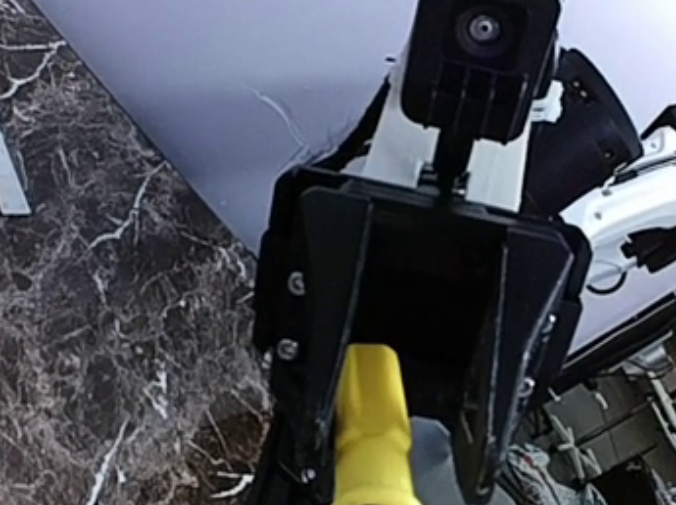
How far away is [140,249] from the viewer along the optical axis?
58.5cm

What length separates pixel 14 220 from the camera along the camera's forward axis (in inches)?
18.49

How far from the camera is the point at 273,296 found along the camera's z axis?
22.0cm

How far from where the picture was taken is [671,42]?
649 mm

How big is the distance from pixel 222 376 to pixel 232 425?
0.05 m

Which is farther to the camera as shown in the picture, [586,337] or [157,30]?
[586,337]

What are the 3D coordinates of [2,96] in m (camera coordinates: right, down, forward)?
(-0.294, -0.135, 0.529)

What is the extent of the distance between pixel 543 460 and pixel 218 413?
141.10 inches

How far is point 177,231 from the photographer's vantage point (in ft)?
2.12

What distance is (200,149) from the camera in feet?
2.54

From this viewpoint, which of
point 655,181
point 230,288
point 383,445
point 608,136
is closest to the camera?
point 383,445

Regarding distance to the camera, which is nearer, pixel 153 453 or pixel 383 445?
pixel 383 445

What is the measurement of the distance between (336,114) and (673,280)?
460 mm

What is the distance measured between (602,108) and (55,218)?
424mm

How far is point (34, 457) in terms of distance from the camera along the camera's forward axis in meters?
0.37

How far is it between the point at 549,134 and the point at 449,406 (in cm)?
12.2

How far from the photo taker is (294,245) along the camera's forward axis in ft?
0.64

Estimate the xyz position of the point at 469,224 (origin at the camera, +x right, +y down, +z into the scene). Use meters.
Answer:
(0.037, -0.008, 0.189)

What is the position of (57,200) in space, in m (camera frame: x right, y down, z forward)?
(-0.233, -0.042, 0.525)

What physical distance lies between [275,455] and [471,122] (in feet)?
1.46

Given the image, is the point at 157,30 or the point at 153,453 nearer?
the point at 153,453

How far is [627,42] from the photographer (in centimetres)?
65.8

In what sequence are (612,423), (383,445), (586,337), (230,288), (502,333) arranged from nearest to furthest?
1. (383,445)
2. (502,333)
3. (230,288)
4. (586,337)
5. (612,423)
